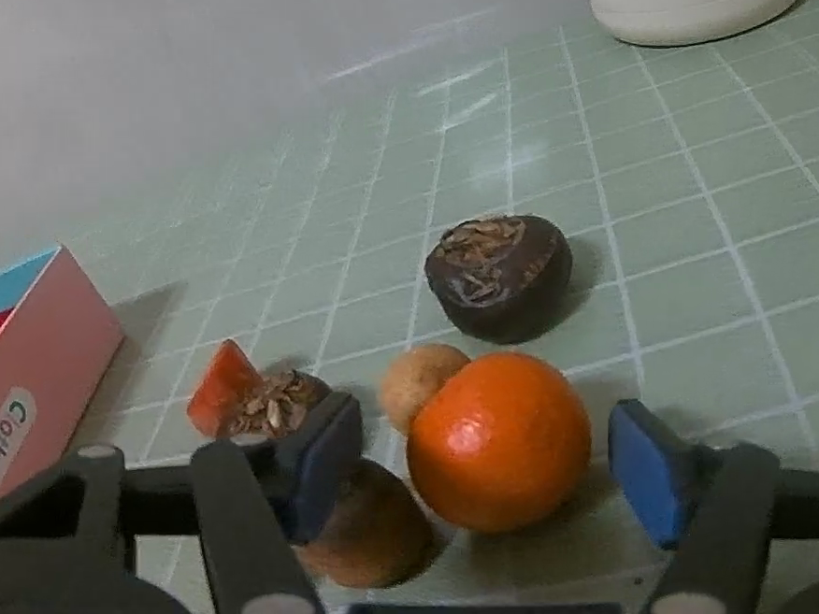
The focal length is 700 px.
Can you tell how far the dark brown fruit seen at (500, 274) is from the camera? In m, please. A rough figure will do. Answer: 0.21 metres
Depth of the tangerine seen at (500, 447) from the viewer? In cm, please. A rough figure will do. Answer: 14 centimetres
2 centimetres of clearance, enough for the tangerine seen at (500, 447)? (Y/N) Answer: N
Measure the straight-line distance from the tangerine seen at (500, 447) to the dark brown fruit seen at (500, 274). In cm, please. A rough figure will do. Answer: 8 centimetres
